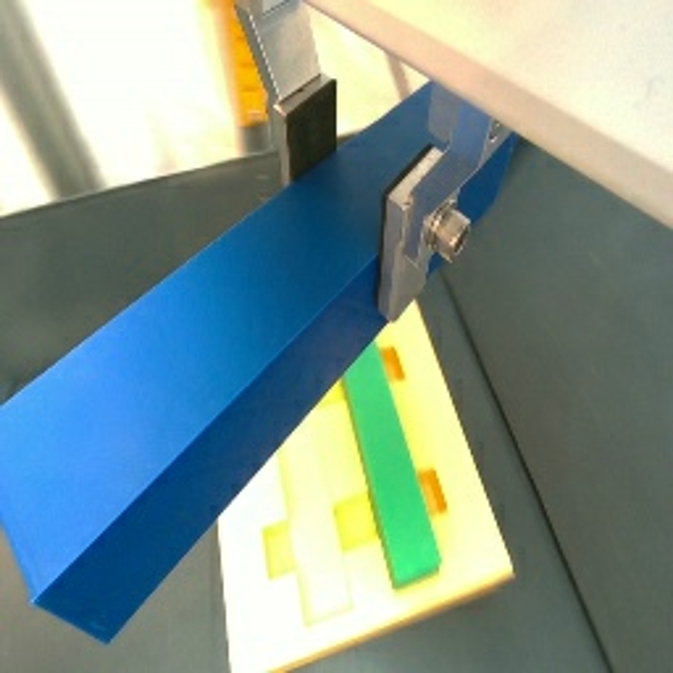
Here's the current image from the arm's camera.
which farther the point at (x=366, y=132) or the board near (x=453, y=474): board near (x=453, y=474)
the point at (x=366, y=456) depth (m): 0.35
the green bar near (x=398, y=487) depth from viewpoint (m): 0.34
